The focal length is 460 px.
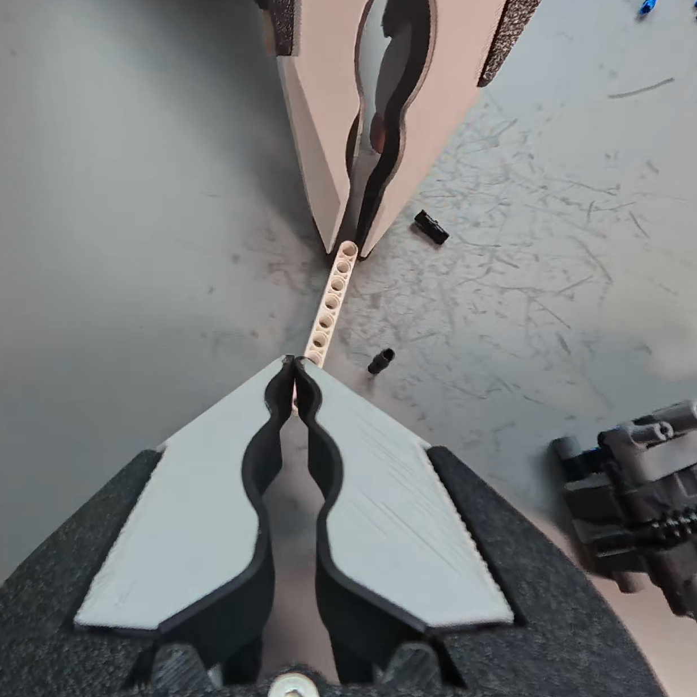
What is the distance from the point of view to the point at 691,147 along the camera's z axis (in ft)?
0.87

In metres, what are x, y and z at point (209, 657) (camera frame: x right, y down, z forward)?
(-0.022, 0.048, 0.063)

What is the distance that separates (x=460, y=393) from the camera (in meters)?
0.18

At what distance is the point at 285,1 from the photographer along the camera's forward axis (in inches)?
5.46

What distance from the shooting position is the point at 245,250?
183 millimetres

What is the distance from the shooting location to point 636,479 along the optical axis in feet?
0.42

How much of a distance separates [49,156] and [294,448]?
0.484ft

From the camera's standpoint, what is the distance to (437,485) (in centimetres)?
8.6

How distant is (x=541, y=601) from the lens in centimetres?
6.6

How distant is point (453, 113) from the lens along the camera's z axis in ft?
0.55

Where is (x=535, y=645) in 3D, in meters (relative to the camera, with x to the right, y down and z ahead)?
(0.025, 0.040, 0.060)

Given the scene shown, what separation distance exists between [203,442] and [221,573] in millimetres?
34

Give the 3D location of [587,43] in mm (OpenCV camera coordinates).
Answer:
(119, -151, 274)

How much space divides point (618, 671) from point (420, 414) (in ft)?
0.39

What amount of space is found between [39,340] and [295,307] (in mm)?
92

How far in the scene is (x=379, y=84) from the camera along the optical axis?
207 mm
